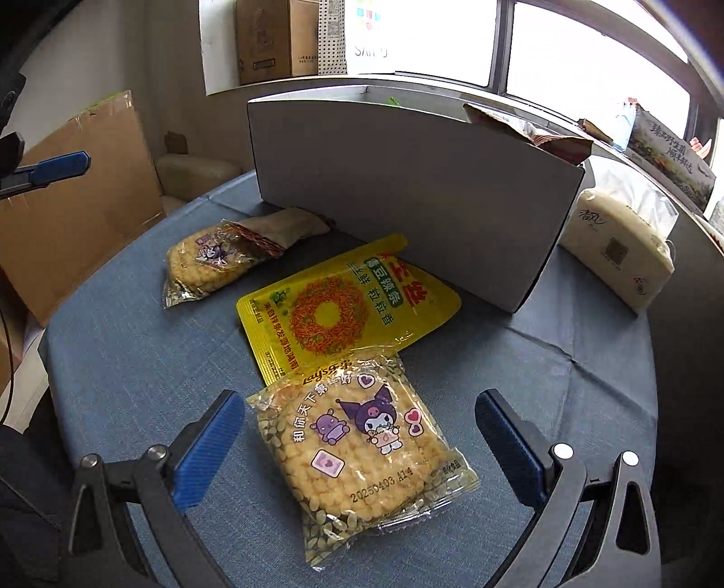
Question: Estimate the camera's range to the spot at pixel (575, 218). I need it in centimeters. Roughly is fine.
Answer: about 22 centimeters

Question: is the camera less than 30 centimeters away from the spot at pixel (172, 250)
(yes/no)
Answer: yes

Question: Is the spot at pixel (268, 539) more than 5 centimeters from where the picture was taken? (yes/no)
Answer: yes

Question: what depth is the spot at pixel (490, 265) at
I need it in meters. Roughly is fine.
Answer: about 0.17 meters

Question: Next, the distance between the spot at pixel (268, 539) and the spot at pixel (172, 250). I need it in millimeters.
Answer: about 233 millimeters

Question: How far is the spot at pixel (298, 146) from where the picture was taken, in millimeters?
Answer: about 207 millimeters

